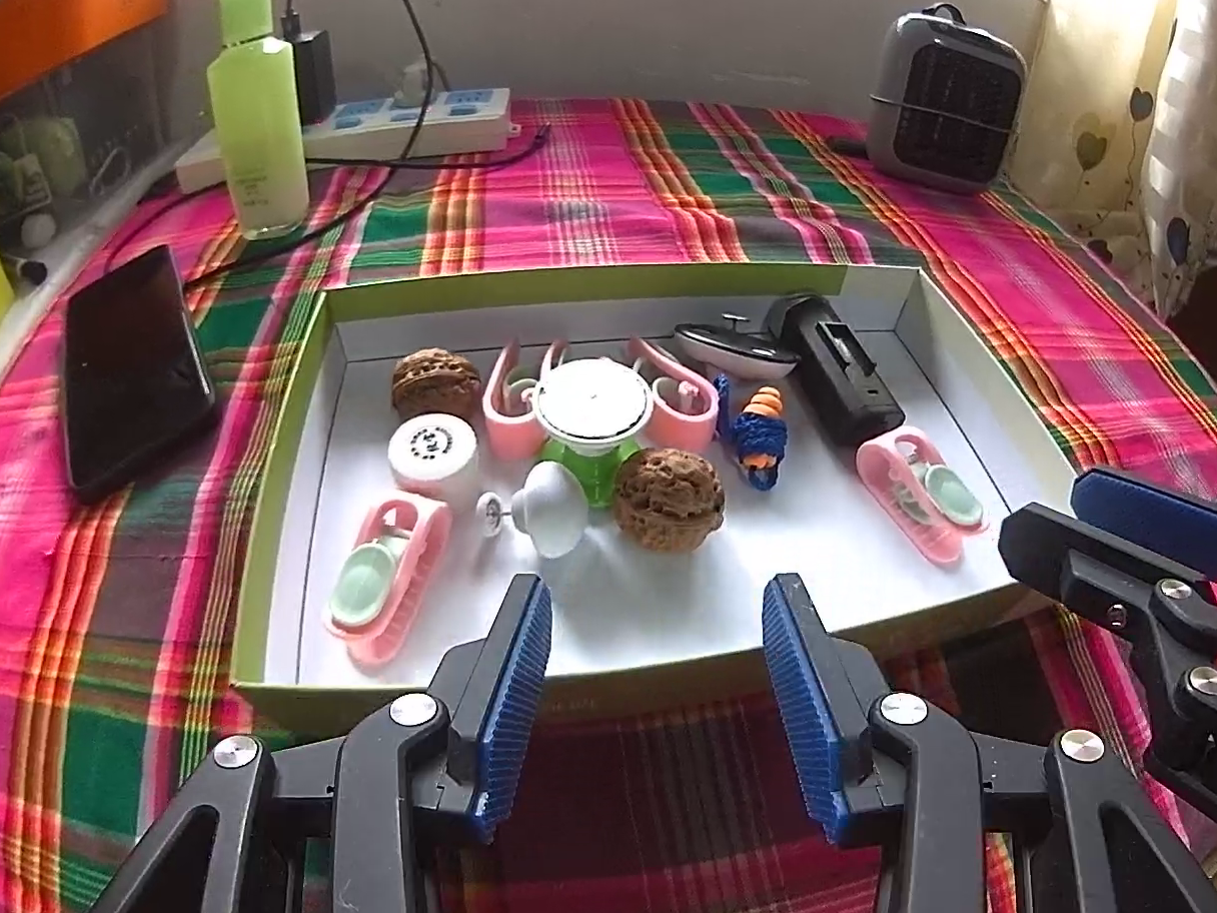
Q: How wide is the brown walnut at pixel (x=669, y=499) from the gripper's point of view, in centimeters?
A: Approximately 3.1 centimeters.
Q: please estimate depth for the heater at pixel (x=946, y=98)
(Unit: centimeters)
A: Roughly 36.2 centimeters.
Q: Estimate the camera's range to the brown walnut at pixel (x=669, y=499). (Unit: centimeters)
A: About 16.2 centimeters from the camera.
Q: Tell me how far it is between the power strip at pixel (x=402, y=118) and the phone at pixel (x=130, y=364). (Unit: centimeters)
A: approx 24.8 centimeters
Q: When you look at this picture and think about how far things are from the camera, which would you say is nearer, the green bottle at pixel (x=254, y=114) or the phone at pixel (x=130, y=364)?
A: The phone, by the look of it.
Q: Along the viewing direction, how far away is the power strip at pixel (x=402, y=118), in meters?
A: That's 0.352 meters.
